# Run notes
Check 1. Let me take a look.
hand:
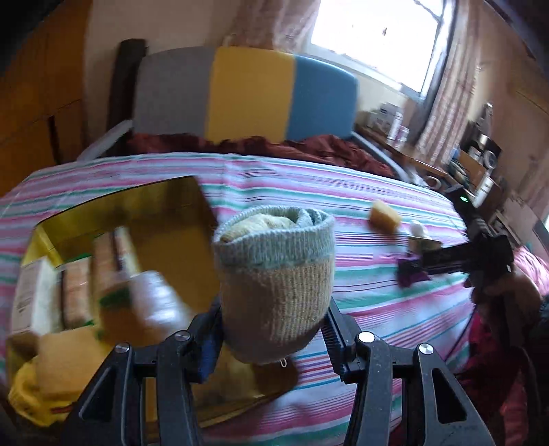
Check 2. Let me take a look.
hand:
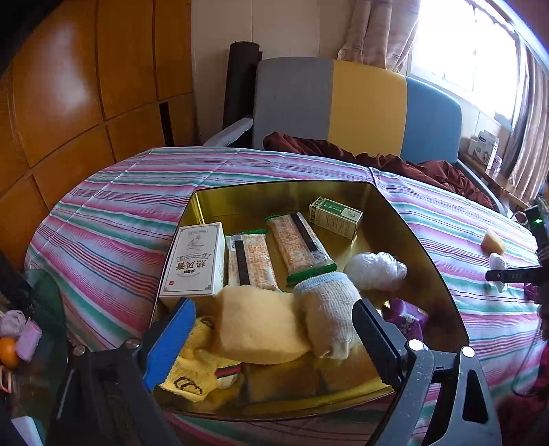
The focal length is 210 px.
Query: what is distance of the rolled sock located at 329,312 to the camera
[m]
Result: about 0.155 m
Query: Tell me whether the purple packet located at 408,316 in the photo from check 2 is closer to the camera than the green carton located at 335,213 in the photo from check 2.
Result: yes
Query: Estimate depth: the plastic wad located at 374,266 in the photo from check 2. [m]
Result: about 0.203 m
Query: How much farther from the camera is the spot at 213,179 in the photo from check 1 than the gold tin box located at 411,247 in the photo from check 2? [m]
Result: 0.153 m
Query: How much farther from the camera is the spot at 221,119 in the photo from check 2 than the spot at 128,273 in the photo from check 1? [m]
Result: 1.024 m
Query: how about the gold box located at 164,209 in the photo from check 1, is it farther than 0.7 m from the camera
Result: no
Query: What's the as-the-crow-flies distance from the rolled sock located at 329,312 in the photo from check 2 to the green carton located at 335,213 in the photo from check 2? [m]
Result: about 0.159 m
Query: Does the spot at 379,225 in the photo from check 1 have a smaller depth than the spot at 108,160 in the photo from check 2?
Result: yes
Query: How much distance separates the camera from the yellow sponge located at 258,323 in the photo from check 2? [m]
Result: about 0.140 m
